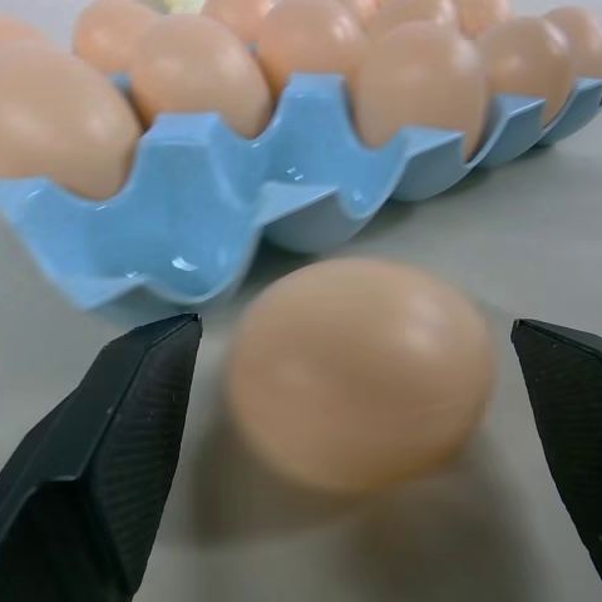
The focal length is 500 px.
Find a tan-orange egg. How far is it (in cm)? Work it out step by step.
Pixel: (192, 68)
Opposite edges: (134, 63), (266, 82)
Size in pixels = sqrt((266 - 134)^2 + (82 - 63)^2) = 133 px
True size: about 3.8 cm
Distance from the camera = focal length * true size / size in pixels = 500 * 3.8 / 133 = 14.3 cm
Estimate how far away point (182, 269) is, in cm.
12.6
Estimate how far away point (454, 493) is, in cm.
9.0
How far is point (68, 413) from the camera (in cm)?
6.3
